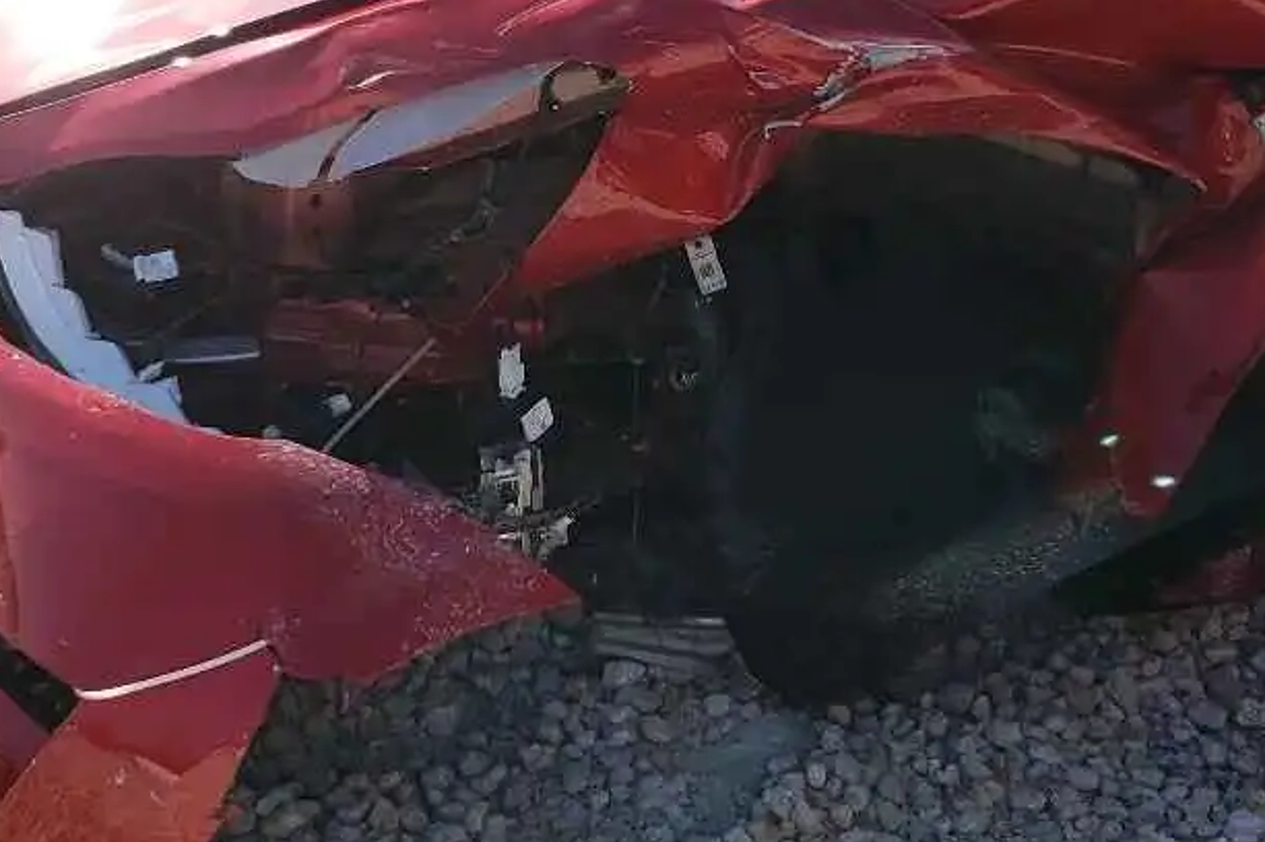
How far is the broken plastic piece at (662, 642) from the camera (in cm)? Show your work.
Edge pixels: (591, 644), (734, 649)
True span ≈ 16.7 cm
Span in pixels = √((734 - 591)² + (649 - 644)²) = 143 px
Focal length ≈ 2640 px
Distance from the camera = focal length × true span / span in pixels = 2640 × 16.7 / 143 = 308.3 cm
